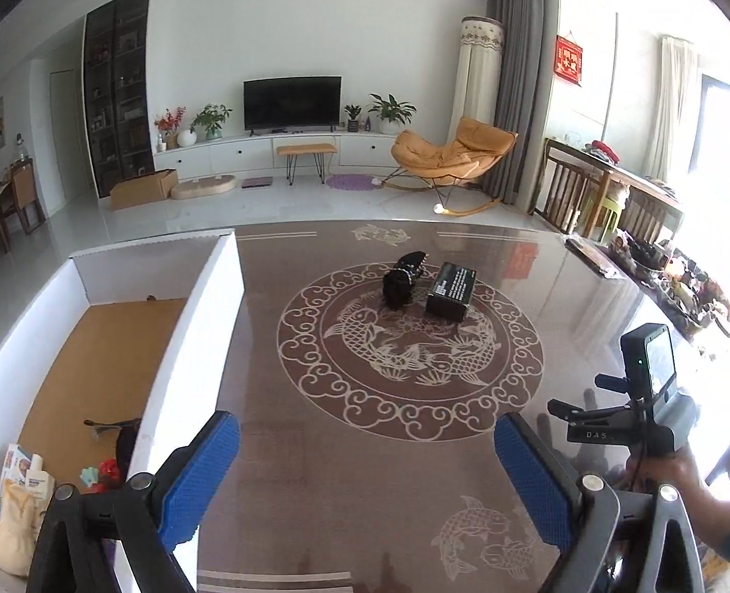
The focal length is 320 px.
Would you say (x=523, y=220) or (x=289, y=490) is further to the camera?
(x=523, y=220)

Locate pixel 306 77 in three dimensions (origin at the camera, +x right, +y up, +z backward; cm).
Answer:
(-50.4, 195.9, -229.8)

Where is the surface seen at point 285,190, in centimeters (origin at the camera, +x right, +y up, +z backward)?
(-63.1, 85.7, -238.6)

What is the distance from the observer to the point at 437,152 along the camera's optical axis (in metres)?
2.104

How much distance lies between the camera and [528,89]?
76.26 inches

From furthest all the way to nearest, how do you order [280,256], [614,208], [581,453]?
[614,208]
[280,256]
[581,453]

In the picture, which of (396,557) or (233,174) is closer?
(396,557)

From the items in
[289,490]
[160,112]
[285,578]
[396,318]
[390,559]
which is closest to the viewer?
[285,578]

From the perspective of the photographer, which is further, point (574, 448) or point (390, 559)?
point (574, 448)

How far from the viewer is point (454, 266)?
1.585ft

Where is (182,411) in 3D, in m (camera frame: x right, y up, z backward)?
(-0.144, -0.087, -0.208)

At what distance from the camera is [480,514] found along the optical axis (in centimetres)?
21.6

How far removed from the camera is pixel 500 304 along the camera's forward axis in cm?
46.9

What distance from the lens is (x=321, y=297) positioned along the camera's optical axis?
0.450 metres

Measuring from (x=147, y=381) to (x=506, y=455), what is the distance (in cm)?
37.5

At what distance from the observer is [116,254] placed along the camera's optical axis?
363 millimetres

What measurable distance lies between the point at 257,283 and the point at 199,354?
224 millimetres

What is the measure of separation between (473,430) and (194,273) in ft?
1.340

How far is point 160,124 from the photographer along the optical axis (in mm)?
2238

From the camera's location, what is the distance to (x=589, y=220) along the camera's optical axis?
179.0cm

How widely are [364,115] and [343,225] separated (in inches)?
97.15

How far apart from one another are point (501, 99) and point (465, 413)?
2.900 m

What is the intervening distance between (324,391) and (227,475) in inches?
5.22
